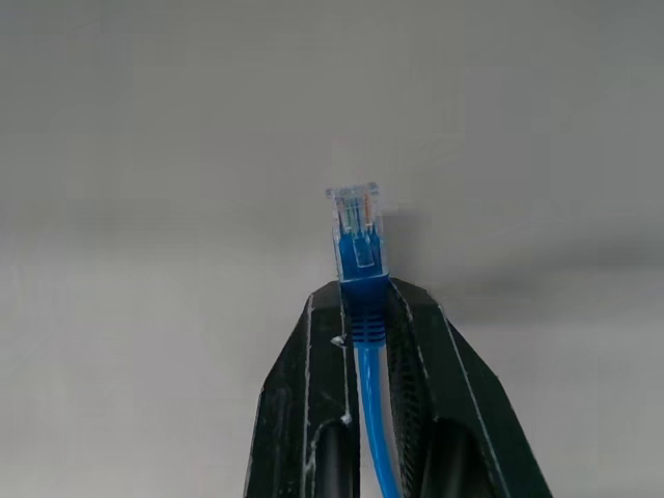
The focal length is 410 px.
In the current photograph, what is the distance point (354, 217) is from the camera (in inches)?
3.90

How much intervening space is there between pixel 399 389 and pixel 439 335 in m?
0.013

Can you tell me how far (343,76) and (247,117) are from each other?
0.088 feet

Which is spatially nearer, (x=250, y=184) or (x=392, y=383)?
(x=392, y=383)

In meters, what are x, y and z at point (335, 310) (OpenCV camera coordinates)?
(0.002, 0.011, 0.075)

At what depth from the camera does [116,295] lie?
0.112 meters

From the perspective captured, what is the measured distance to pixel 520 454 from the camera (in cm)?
5.6

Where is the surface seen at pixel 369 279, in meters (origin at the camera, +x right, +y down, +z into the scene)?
(0.010, 0.007, 0.090)

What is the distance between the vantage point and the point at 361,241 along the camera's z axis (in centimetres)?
9.3

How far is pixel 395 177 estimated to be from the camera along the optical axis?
0.106 meters

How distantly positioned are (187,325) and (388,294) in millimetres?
57

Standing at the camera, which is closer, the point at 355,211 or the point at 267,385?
the point at 267,385

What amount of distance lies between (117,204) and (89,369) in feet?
0.156

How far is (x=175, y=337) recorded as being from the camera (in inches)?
4.39

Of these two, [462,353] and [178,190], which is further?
[178,190]

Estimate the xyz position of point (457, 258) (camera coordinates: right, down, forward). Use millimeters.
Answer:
(35, 3, 109)

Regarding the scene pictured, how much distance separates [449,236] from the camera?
108 millimetres

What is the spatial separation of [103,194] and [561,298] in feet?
0.417

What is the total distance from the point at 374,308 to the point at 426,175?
0.129 feet

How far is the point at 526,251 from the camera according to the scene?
0.110m

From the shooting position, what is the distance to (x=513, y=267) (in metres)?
0.110
